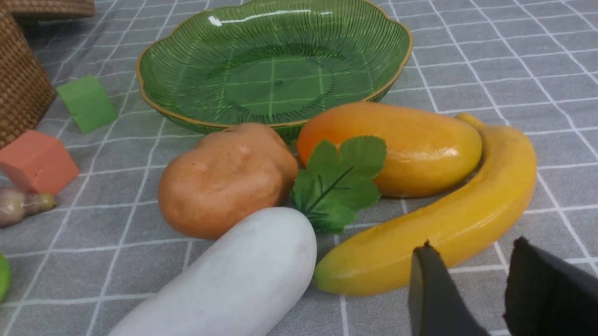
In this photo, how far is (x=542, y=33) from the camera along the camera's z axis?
1.442 ft

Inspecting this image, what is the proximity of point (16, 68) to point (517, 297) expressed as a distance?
0.438m

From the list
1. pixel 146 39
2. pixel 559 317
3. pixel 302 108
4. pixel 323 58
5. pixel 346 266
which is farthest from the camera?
pixel 146 39

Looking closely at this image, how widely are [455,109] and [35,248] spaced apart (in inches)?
13.22

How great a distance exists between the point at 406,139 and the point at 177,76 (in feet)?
0.866

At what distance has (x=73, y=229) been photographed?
0.300m

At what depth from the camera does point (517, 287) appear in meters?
0.101

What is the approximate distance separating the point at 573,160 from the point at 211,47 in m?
0.356

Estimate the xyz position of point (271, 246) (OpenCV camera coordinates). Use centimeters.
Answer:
(-1.8, 3.4, 20.5)

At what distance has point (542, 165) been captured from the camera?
0.993 ft

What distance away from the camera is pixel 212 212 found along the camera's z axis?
0.240 meters

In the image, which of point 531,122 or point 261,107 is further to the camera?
point 261,107

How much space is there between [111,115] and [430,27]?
344mm

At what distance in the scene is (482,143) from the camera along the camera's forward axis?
0.286m

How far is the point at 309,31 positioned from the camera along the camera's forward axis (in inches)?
18.38

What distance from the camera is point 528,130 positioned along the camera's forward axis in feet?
1.088

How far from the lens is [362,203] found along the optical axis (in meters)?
0.246

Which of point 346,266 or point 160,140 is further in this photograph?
point 160,140

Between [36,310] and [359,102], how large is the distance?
0.239 m

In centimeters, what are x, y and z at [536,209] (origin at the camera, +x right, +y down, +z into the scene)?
(14.7, 2.2, 27.4)

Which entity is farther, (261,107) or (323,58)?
(323,58)

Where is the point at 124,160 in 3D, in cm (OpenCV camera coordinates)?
(-15.0, -1.2, 35.0)

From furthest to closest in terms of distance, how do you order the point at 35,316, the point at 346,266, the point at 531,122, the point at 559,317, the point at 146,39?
the point at 146,39 → the point at 531,122 → the point at 35,316 → the point at 346,266 → the point at 559,317
